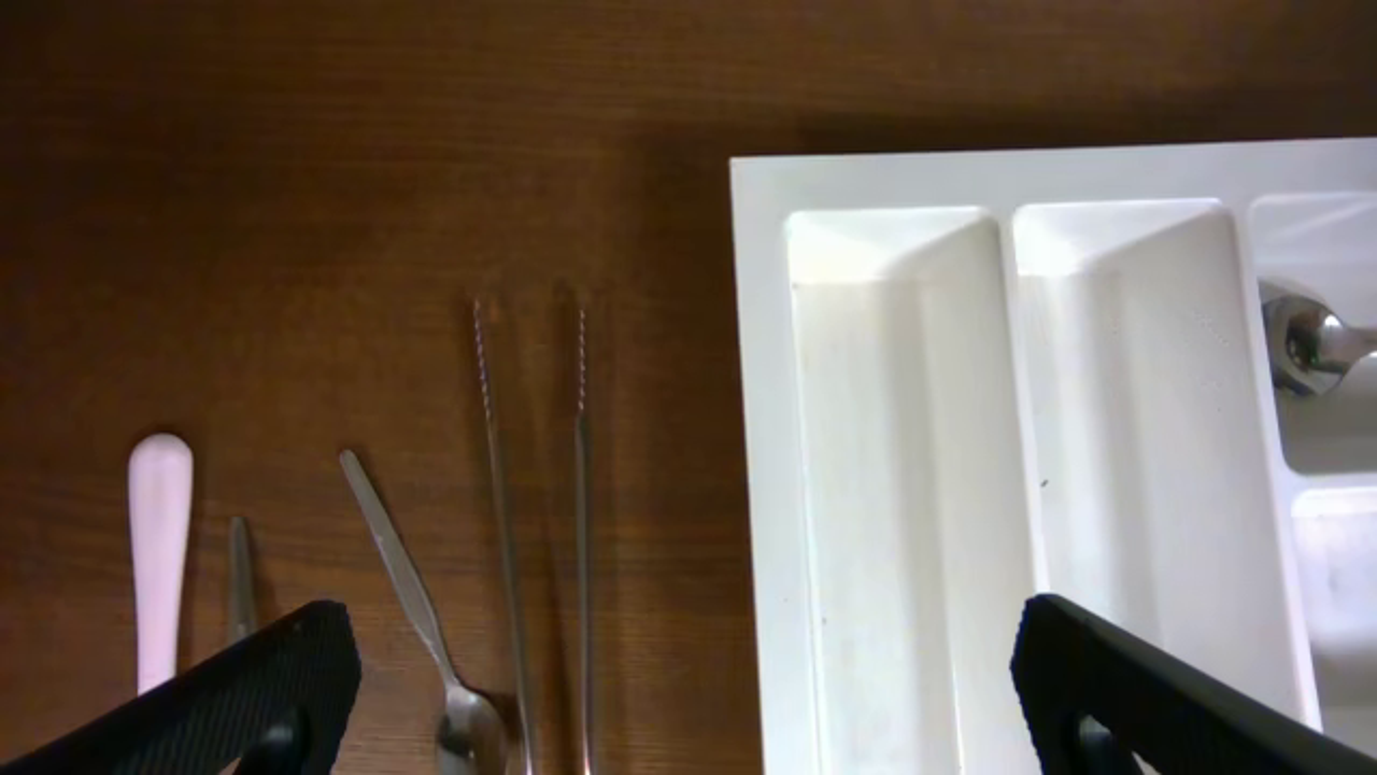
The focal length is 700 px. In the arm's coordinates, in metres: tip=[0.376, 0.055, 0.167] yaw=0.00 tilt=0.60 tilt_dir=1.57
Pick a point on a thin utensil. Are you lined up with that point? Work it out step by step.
Thin utensil: pixel (485, 384)
Spot straight below the gripper: (685, 542)
Offset right in the image: about -0.080 m
Offset up in the image: about 0.059 m
Image right, in the arm's axes = (cos(yaw), sin(yaw)) = (cos(0.00), sin(0.00)) = (1.000, 0.000)
Image up, in the arm's axes = (-sin(yaw), cos(yaw)) = (0.000, 1.000)
Move = offset right * image right + offset up * image up = -0.080 * (1.000, 0.000) + 0.059 * (0.000, 1.000) = (-0.080, 0.059) m
Goal = tip + move = (0.376, 0.055) + (-0.080, 0.059) = (0.296, 0.114) m
Distance to move = sqrt((-0.080)^2 + 0.059^2) = 0.099 m
Lined up (within 0.02 m)? 0.099 >= 0.02, so no
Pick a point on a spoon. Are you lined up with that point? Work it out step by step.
Spoon: pixel (1317, 347)
Spot straight below the gripper: (685, 542)
Offset right in the image: about 0.242 m
Offset up in the image: about 0.077 m
Image right, in the arm's axes = (cos(yaw), sin(yaw)) = (cos(0.00), sin(0.00)) = (1.000, 0.000)
Image up, in the arm's axes = (-sin(yaw), cos(yaw)) = (0.000, 1.000)
Move = offset right * image right + offset up * image up = 0.242 * (1.000, 0.000) + 0.077 * (0.000, 1.000) = (0.242, 0.077) m
Goal = tip + move = (0.376, 0.055) + (0.242, 0.077) = (0.618, 0.132) m
Distance to move = sqrt(0.242^2 + 0.077^2) = 0.254 m
Lined up (within 0.02 m)? 0.254 >= 0.02, so no
